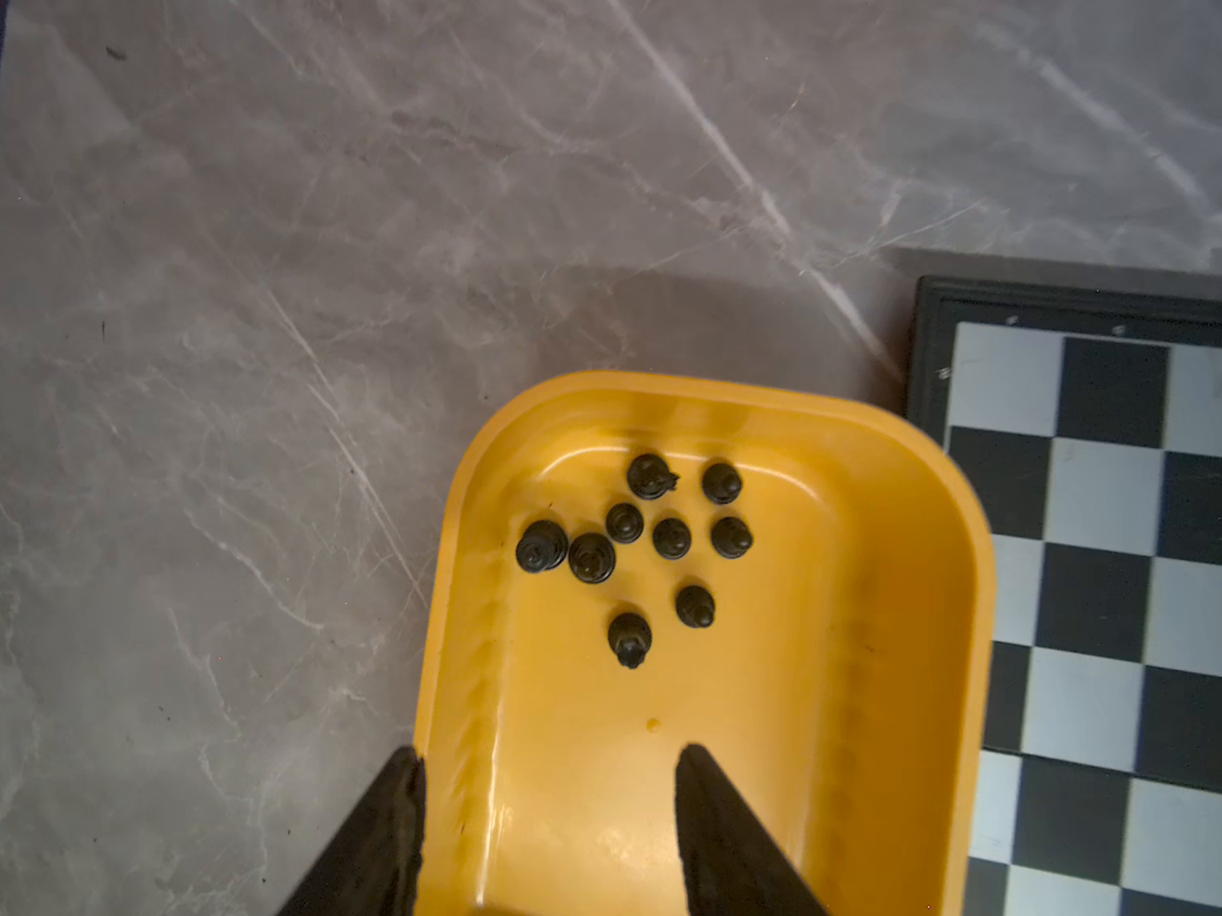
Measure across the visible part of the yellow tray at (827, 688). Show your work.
Actual size ~ 16.5 cm
Opposite edges: (423, 663), (985, 681)
Apparent size = sqrt((985 - 423)**2 + (681 - 663)**2) = 562 px
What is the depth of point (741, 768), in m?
0.217
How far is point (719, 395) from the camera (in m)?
0.164
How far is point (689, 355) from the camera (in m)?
0.231
